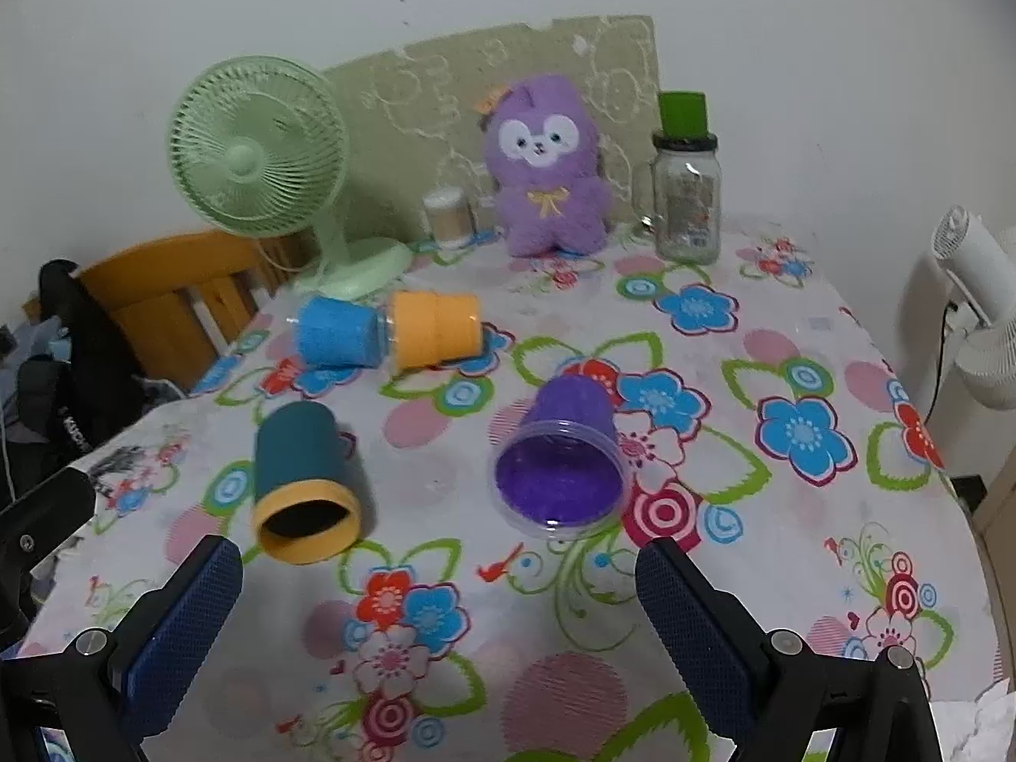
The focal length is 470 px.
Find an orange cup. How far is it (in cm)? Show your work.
Pixel: (435, 328)
Edge pixels: (391, 332), (480, 327)
Apparent size = √((480 - 391)² + (332 - 327)²) = 89 px
Physical size ≈ 7.1 cm
Distance = focal length × physical size / apparent size = 470 × 7.1 / 89 = 37.5 cm
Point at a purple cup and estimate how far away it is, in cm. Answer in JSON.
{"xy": [559, 474], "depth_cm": 26.9}
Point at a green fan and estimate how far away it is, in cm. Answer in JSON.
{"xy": [256, 130], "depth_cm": 39.4}
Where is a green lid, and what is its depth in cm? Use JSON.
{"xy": [682, 110], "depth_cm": 35.0}
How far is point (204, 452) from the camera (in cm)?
40.1
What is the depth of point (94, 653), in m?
0.058
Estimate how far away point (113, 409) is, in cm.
84.4
